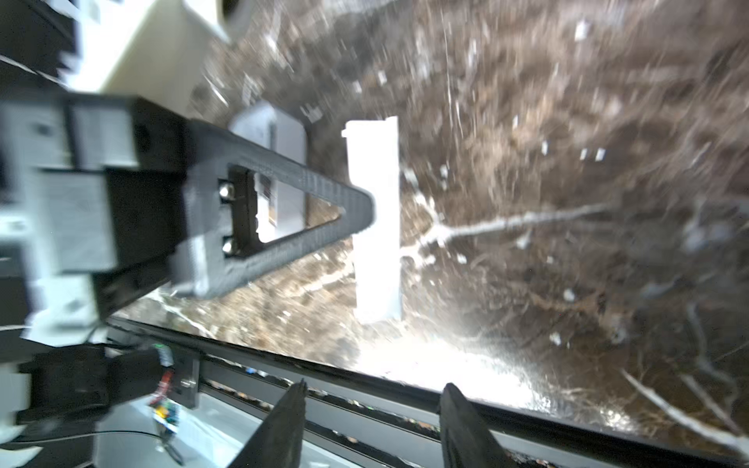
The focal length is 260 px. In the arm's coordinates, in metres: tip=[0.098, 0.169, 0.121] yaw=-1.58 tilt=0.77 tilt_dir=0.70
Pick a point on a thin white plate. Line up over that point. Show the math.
Thin white plate: pixel (380, 218)
Where the gripper would land: (458, 328)
Error right in the image ≈ -0.015 m
Error up in the image ≈ 0.065 m
Image right, in the arm's axes = (cos(yaw), sin(yaw)) = (cos(-1.58), sin(-1.58)) = (-0.009, -1.000)
Image up, in the arm's axes = (-sin(yaw), cos(yaw)) = (1.000, -0.009)
Move = error right × image right + error up × image up = -0.015 × (-0.009, -1.000) + 0.065 × (1.000, -0.009) = (0.065, 0.014) m
Target = tip + move = (0.098, 0.169) + (0.065, 0.014) = (0.163, 0.183) m
Length of the move = √(0.065² + 0.014²) = 0.066 m
Lined up before moving (within 0.02 m)? 0.066 ≥ 0.02, so no
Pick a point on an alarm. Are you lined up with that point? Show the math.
Alarm: pixel (283, 134)
Where the gripper would land: (458, 328)
Error right in the image ≈ -0.159 m
Error up in the image ≈ 0.167 m
Image right, in the arm's axes = (cos(yaw), sin(yaw)) = (cos(-1.58), sin(-1.58)) = (-0.009, -1.000)
Image up, in the arm's axes = (-sin(yaw), cos(yaw)) = (1.000, -0.009)
Move = error right × image right + error up × image up = -0.159 × (-0.009, -1.000) + 0.167 × (1.000, -0.009) = (0.168, 0.157) m
Target = tip + move = (0.098, 0.169) + (0.168, 0.157) = (0.266, 0.326) m
Length of the move = √(0.168² + 0.157²) = 0.230 m
Lined up (within 0.02 m)? 0.230 ≥ 0.02, so no
